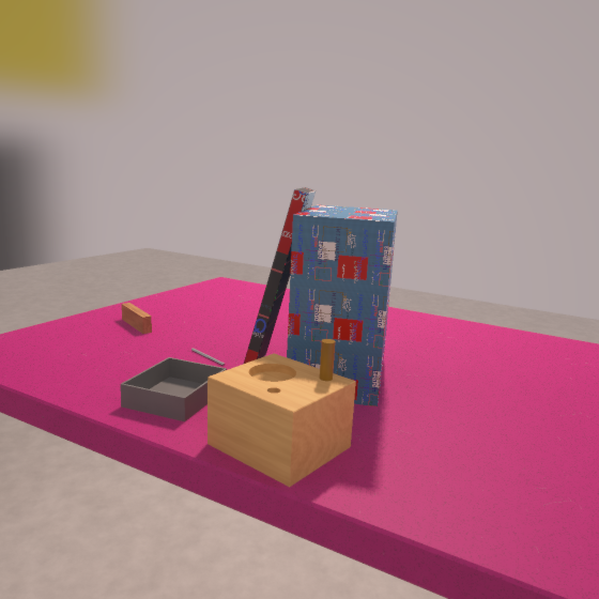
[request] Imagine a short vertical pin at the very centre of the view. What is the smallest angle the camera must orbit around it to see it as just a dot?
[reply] 76 deg
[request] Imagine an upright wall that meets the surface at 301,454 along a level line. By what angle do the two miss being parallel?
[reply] 0 deg
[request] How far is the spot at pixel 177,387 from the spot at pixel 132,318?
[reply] 8.3in
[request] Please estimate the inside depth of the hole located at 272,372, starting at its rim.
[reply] 0.3in
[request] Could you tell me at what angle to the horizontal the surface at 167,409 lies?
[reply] 90 deg
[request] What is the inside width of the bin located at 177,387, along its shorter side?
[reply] 2.4in
